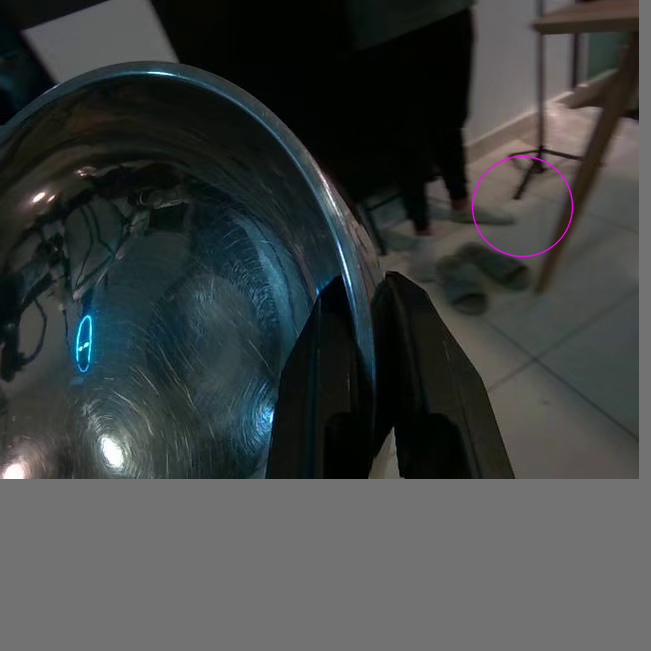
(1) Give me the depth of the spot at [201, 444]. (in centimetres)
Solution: 12.0
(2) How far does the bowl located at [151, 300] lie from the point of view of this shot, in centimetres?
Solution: 13.8
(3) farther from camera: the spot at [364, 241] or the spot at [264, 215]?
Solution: spot at [264, 215]
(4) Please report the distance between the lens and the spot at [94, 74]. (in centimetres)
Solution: 11.3
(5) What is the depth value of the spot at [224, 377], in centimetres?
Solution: 12.1
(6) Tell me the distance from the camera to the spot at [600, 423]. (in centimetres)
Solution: 79.7
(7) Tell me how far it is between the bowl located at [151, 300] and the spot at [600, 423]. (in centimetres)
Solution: 96.0
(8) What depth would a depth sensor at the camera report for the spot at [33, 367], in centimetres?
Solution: 14.2
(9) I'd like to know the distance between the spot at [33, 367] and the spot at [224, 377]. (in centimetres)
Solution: 7.6
